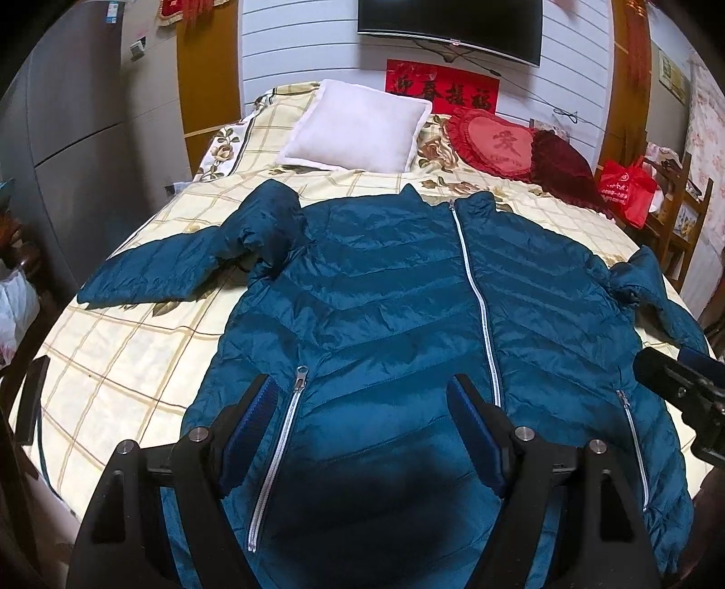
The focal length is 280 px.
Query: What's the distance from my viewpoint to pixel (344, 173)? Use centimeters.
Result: approximately 65.8 centimeters
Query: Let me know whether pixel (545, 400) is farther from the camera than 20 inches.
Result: nope
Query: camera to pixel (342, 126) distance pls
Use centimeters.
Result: approximately 70.9 centimeters
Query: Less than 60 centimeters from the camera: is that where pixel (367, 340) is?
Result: yep
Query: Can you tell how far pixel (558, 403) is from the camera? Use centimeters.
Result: approximately 20.1 centimeters
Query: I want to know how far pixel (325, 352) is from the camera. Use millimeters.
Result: approximately 254 millimeters
